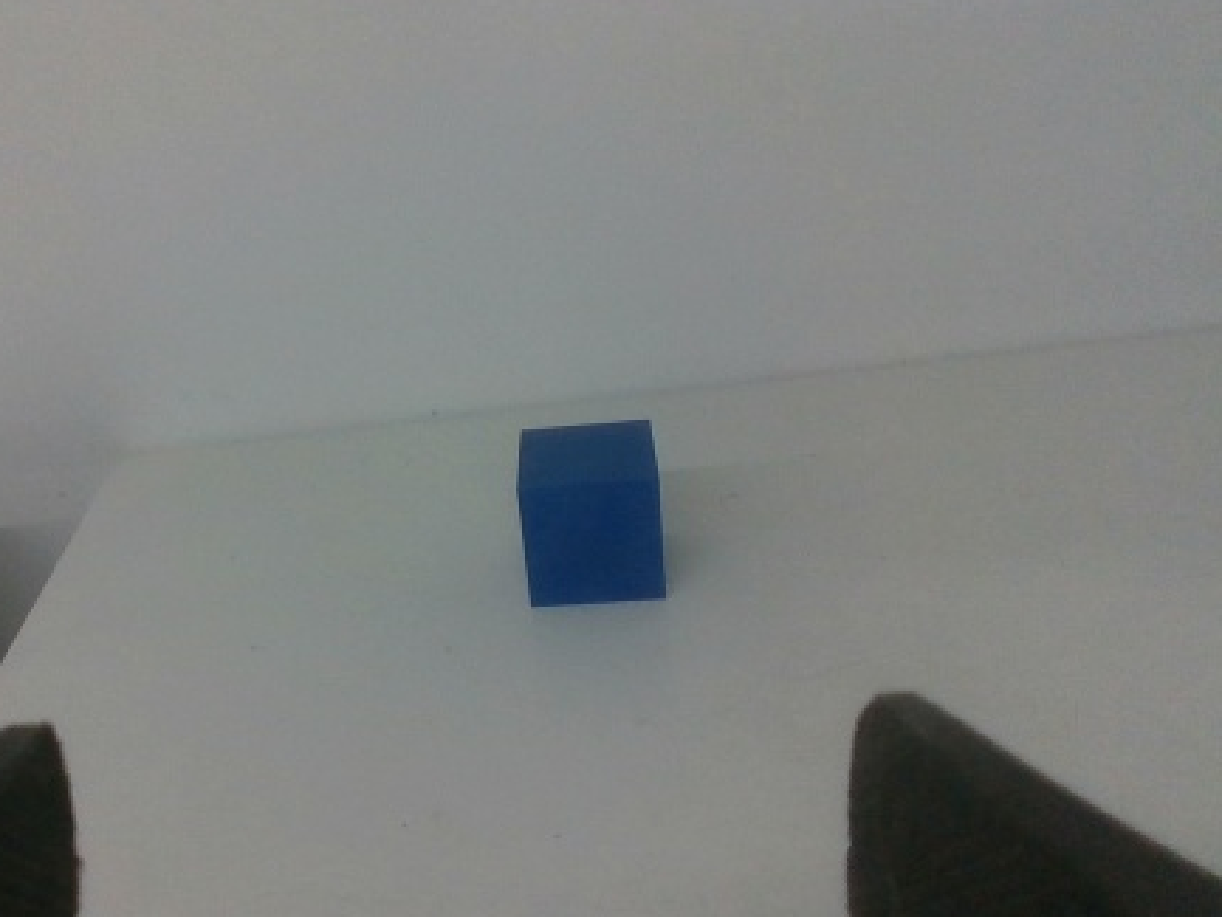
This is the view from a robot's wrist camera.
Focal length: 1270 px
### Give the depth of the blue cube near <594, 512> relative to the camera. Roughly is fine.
about 45 centimeters

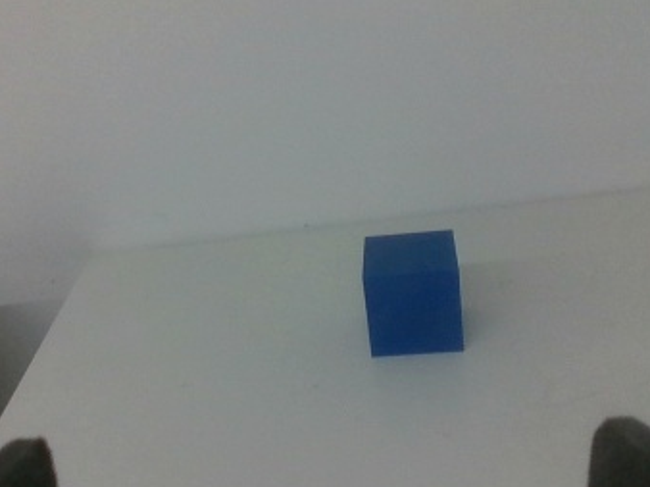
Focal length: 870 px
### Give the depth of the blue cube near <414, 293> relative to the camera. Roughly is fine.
about 46 centimeters

